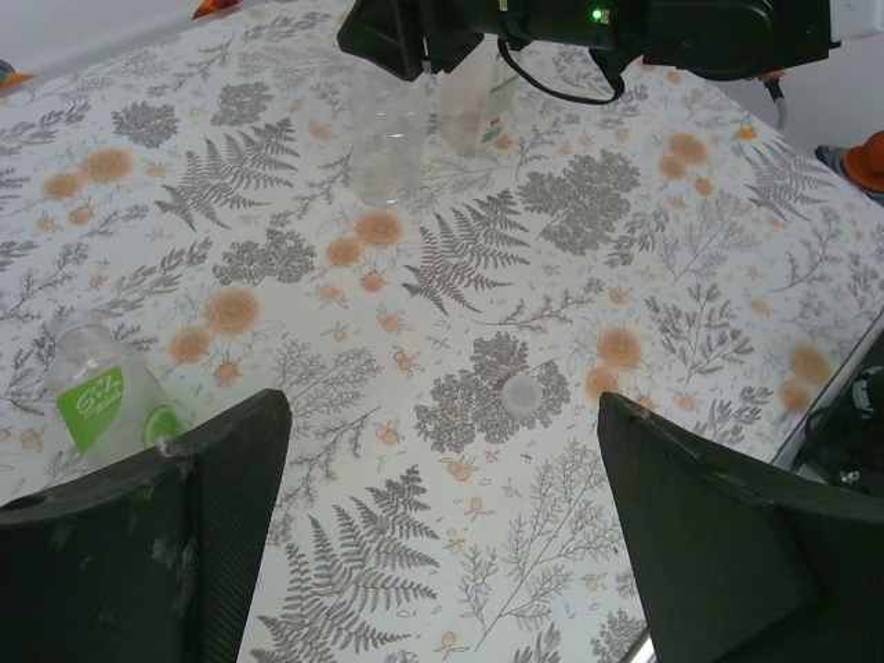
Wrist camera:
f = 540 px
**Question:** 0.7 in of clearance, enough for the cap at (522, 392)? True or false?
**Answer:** False.

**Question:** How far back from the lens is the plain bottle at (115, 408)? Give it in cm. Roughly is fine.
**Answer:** 33 cm.

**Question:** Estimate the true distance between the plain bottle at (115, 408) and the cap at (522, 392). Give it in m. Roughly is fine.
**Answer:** 0.28 m.

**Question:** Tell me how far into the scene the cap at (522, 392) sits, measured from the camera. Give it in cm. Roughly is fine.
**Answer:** 42 cm.

